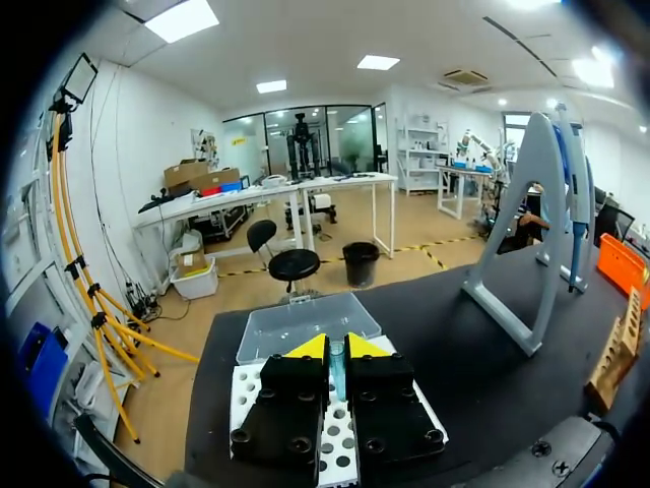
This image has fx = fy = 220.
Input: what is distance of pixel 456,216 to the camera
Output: Approximately 281.8 centimeters.
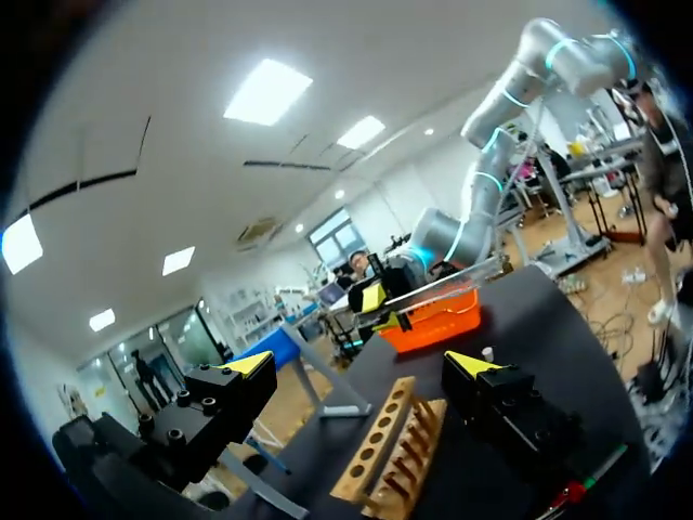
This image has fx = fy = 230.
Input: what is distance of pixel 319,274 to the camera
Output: Approximately 399.5 centimeters.
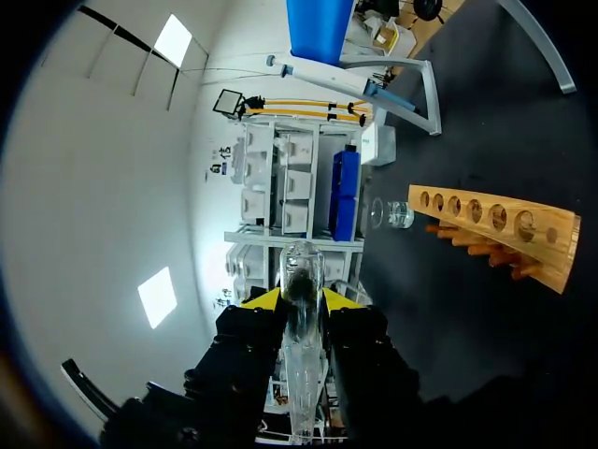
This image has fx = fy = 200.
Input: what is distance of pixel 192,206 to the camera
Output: Approximately 243.7 centimeters.
